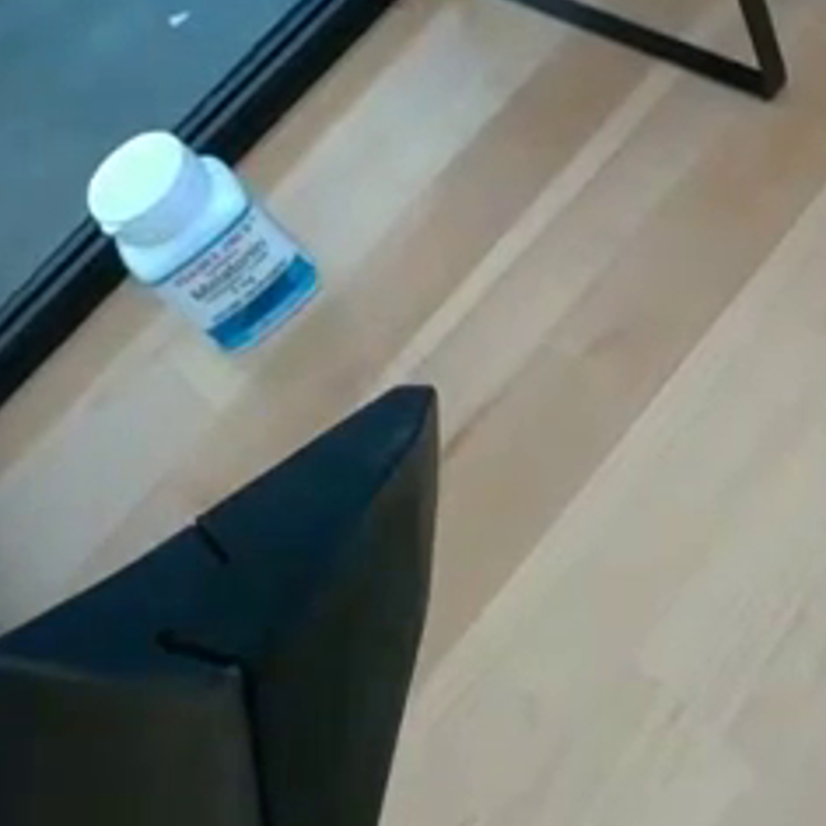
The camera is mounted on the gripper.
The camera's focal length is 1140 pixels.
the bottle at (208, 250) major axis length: 9.1cm
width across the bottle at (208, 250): 4.7cm
